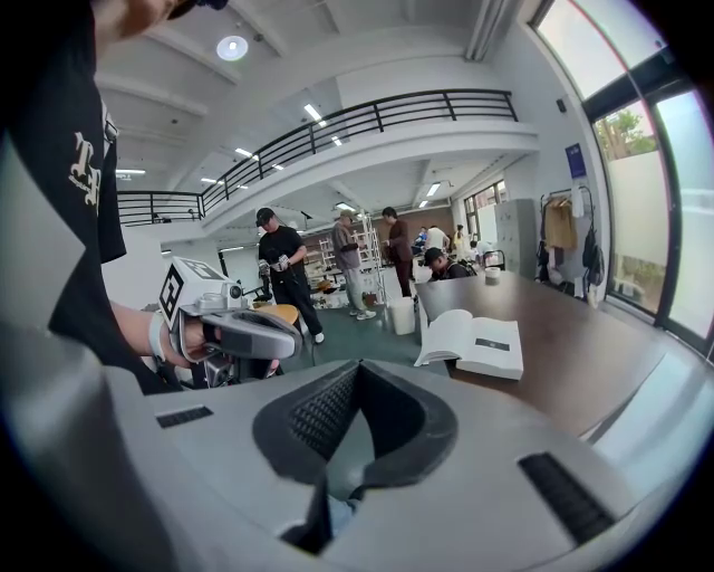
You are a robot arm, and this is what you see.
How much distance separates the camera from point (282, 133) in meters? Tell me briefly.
The distance between the lens and point (282, 133) is 4.37 m.
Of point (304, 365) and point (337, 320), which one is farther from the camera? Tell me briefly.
In this photo, of point (337, 320) and point (304, 365), the more distant one is point (337, 320).
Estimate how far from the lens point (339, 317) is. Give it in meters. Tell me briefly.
Looking through the camera, point (339, 317) is about 2.96 m away.
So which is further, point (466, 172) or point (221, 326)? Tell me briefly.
As for point (466, 172) and point (221, 326), the farther away is point (466, 172).
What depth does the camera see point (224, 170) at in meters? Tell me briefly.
The camera is separated from point (224, 170) by 5.16 m.
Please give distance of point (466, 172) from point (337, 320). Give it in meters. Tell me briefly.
The direct distance between point (466, 172) and point (337, 320) works out to 5.02 m.
